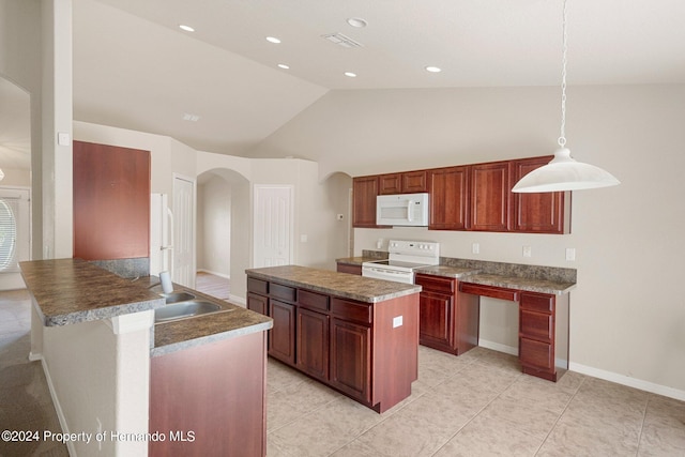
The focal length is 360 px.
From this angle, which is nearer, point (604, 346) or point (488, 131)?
point (604, 346)

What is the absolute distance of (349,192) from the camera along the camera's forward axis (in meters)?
6.91

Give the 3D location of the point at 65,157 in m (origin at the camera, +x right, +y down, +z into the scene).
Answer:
(-2.22, -0.57, 2.86)

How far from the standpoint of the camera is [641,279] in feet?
10.7

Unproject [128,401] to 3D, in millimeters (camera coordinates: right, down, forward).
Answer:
(-835, 678, 1391)

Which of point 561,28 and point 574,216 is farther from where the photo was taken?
point 574,216

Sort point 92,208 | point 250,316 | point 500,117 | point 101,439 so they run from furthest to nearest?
point 500,117
point 92,208
point 250,316
point 101,439

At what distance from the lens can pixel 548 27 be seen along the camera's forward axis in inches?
91.1

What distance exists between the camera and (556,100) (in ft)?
12.1

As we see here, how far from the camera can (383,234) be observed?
17.8ft

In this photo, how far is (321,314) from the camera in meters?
3.03

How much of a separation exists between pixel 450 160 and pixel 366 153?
146cm

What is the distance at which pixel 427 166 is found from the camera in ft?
15.9

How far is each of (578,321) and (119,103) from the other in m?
6.41

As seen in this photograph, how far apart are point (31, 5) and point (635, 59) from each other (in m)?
5.33

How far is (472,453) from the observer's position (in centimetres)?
230

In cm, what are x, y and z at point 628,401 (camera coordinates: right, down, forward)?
(244, 147, 302)

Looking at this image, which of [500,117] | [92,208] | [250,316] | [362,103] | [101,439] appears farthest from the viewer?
[362,103]

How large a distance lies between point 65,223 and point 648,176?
501 centimetres

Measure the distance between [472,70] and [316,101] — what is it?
3.36 metres

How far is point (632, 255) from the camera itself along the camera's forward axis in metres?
3.30

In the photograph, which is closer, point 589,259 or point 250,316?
point 250,316

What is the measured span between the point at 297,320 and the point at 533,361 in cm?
233
